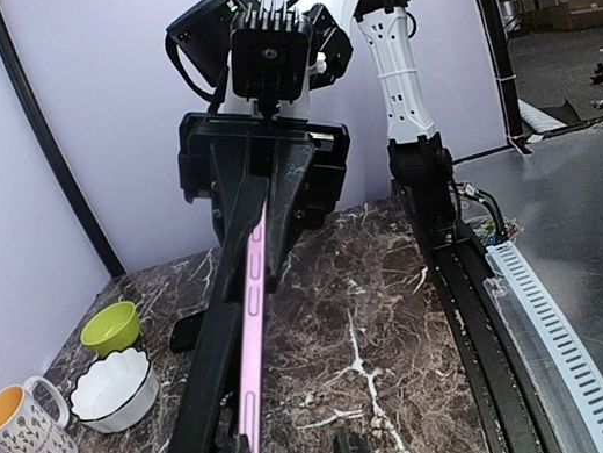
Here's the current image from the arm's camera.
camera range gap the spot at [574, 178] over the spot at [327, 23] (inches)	10.3
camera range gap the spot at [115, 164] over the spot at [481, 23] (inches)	7.4
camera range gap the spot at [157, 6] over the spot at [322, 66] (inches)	15.6
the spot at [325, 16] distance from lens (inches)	12.7
